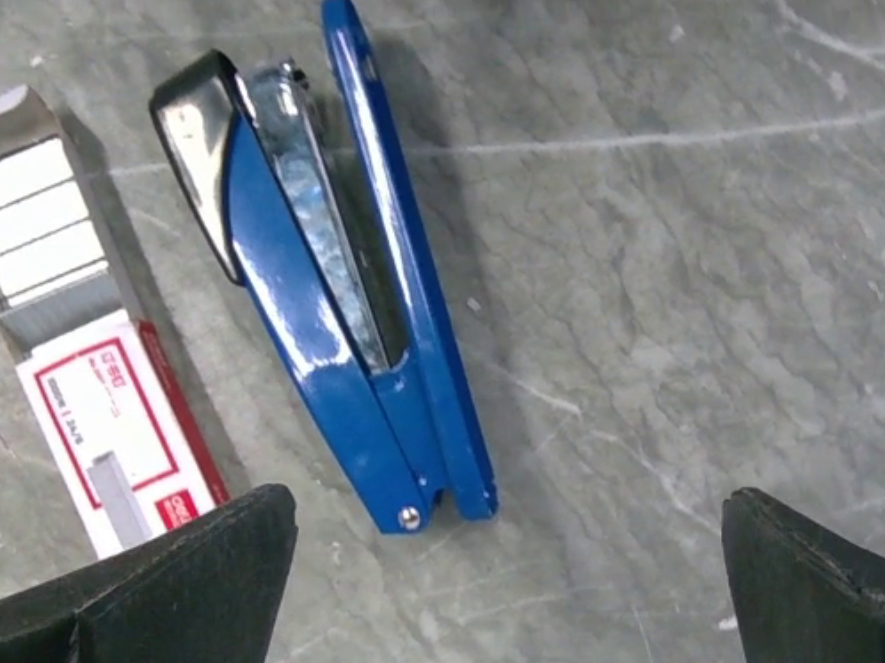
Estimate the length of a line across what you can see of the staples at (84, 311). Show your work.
Physical size ~ 3.9 cm
Endpoints: (9, 345), (132, 291)
Size in the image = sqrt((132 - 9)**2 + (345 - 291)**2) = 134 px
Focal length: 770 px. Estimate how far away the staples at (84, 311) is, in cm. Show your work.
Depth = focal length * physical size / size in the image = 770 * 3.9 / 134 = 22.4 cm
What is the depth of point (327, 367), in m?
0.21
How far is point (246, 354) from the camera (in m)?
0.24
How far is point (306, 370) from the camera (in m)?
0.21
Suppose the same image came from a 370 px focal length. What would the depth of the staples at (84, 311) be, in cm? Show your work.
Depth = focal length * physical size / size in the image = 370 * 3.9 / 134 = 10.8 cm
